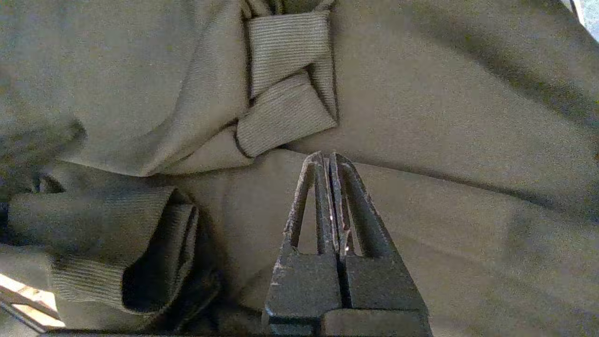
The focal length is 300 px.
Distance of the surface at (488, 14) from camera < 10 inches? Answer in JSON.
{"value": true}
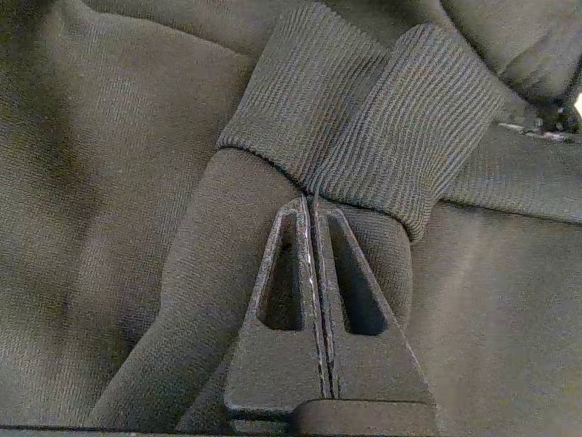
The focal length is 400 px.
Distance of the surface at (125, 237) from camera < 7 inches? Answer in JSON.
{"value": true}
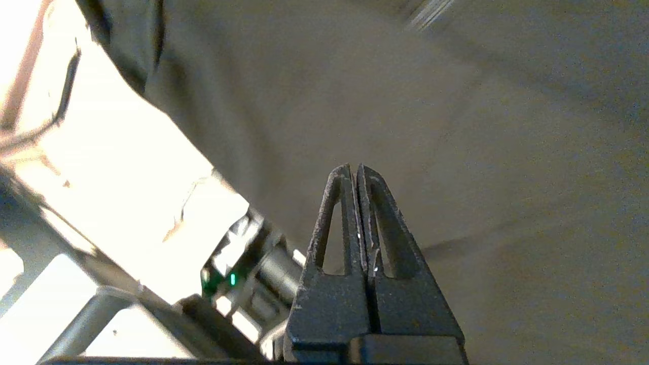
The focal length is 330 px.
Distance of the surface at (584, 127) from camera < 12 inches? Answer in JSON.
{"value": true}
